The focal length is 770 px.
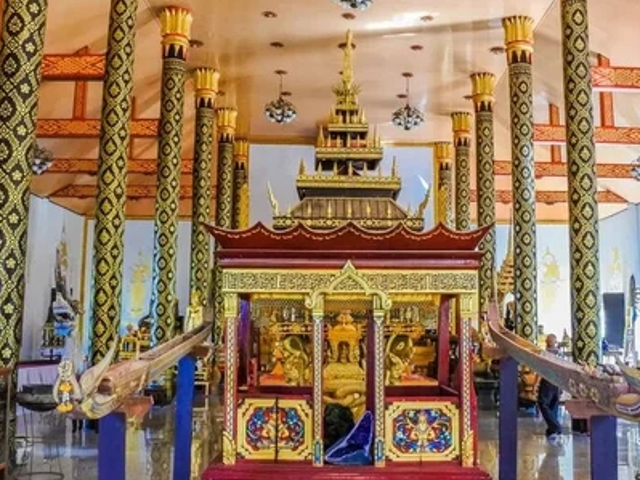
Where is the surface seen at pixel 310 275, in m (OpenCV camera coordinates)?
(-0.06, 0.22, 4.71)

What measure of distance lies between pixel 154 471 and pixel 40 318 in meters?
14.2

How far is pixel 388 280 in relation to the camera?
470 centimetres

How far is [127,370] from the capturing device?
326 cm

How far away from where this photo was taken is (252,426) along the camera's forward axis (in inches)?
188

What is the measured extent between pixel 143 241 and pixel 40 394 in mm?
16550

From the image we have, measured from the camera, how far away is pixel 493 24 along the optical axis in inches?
517

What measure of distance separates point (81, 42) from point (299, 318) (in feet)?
25.9

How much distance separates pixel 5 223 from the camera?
264 inches

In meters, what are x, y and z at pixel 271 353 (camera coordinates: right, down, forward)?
(-0.52, 1.22, 8.31)

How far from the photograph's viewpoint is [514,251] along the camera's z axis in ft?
41.3

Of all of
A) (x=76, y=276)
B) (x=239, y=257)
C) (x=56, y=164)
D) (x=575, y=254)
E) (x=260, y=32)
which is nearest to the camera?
(x=239, y=257)

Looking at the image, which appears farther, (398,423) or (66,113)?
(66,113)

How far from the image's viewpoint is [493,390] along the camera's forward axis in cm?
1317

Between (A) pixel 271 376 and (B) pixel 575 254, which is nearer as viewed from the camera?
(A) pixel 271 376

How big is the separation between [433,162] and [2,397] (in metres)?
15.8

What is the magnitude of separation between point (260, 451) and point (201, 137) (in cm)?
1129

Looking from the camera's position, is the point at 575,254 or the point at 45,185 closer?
the point at 575,254

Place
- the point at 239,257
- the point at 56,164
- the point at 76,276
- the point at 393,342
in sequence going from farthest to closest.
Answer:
the point at 76,276
the point at 56,164
the point at 393,342
the point at 239,257

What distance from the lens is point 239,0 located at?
12.2 metres

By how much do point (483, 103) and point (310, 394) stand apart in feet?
38.6

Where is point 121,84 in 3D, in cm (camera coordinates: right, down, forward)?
(-241, -189, 933)

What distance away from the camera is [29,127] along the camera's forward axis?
6842 millimetres
